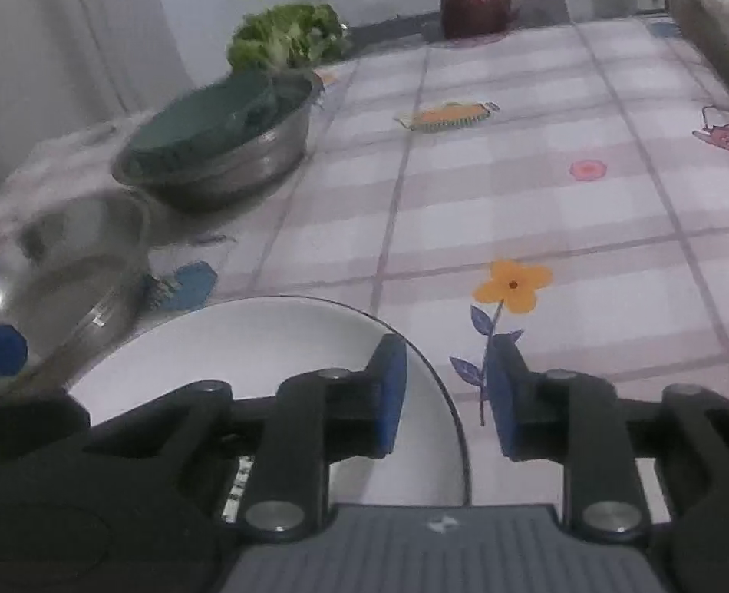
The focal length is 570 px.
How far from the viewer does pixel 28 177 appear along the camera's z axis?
2.017 ft

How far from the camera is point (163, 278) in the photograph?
13.34 inches

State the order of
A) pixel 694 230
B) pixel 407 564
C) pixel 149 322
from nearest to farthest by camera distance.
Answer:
1. pixel 407 564
2. pixel 694 230
3. pixel 149 322

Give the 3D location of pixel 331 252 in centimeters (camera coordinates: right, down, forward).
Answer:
(-1.8, -2.4, 31.0)

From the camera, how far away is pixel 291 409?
8.9 cm

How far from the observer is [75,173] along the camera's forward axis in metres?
0.560

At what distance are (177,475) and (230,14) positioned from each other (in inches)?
86.92

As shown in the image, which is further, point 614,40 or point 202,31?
point 202,31

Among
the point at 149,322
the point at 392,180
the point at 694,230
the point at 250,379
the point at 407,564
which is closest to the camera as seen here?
the point at 407,564

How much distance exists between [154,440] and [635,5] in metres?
2.061

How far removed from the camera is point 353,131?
42.3 cm

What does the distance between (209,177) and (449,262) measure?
0.549ft

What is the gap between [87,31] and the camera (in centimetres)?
157.5

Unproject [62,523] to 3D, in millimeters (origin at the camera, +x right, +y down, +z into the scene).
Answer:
(-35, 27, 56)

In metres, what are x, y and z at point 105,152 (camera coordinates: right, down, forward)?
(-0.292, -0.148, 0.579)

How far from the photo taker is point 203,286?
0.320 metres

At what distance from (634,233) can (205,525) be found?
0.245m

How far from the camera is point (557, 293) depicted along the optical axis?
9.35 inches

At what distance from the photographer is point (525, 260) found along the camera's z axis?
260 mm

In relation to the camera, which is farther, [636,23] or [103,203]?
[636,23]

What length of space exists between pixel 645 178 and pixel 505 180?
0.080m

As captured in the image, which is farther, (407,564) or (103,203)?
(103,203)

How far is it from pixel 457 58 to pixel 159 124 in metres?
0.273
